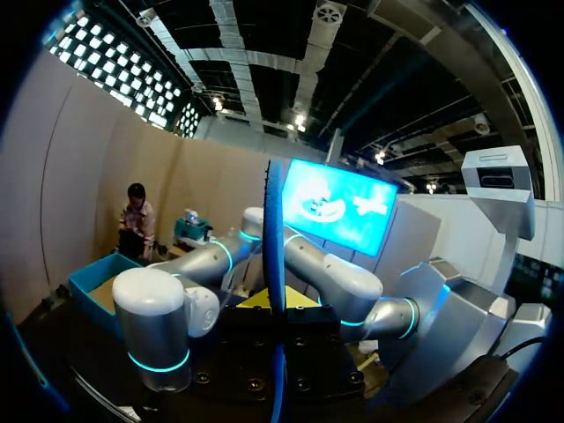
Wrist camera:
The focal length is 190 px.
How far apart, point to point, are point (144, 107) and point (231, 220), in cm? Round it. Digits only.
491
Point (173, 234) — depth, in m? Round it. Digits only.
1.83
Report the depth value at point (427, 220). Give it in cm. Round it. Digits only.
197
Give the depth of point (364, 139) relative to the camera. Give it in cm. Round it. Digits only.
595
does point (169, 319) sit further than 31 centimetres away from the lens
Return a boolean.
false
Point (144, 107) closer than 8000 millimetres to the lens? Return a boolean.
true
